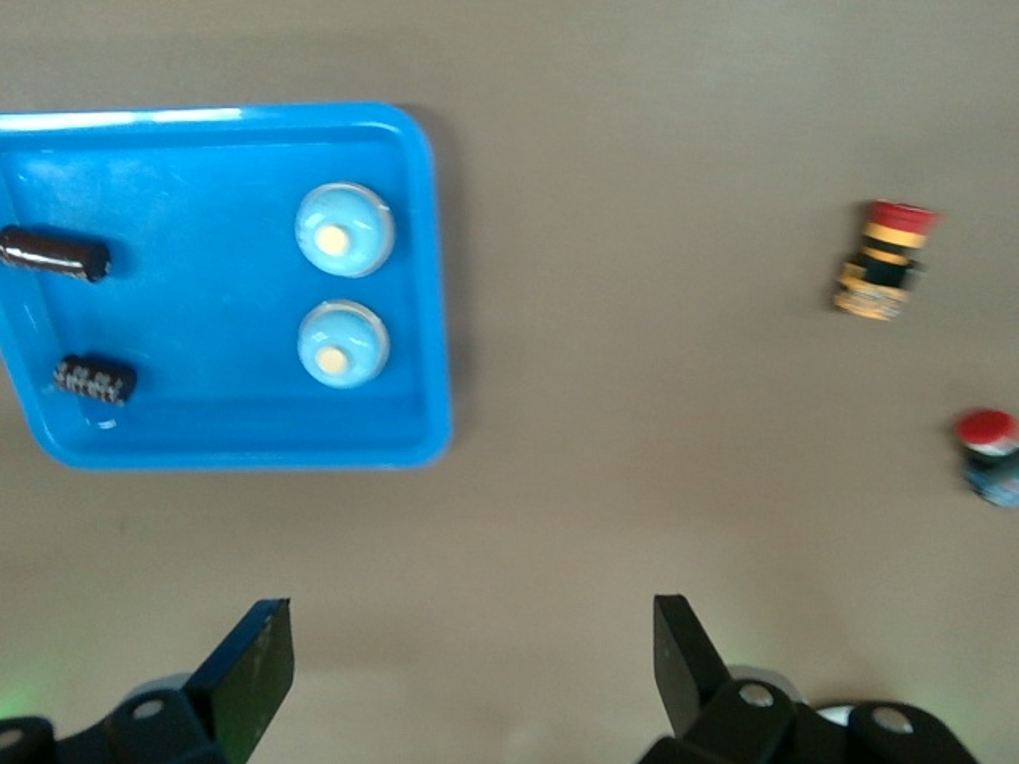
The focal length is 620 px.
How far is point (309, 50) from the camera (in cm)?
39.8
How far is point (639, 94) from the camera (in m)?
0.40
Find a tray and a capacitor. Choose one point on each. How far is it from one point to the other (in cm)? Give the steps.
Tray: at (209, 191), depth: about 43.3 cm
Capacitor: at (56, 253), depth: about 42.8 cm
Gap in the image plane: about 11.4 cm
Depth gap = 43.3 - 42.8 = 0.5 cm
Straight-line distance = sqrt(gap in the image plane^2 + depth gap^2) = sqrt(11.4^2 + 0.5^2) = 11.4 cm
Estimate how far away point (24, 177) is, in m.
0.43
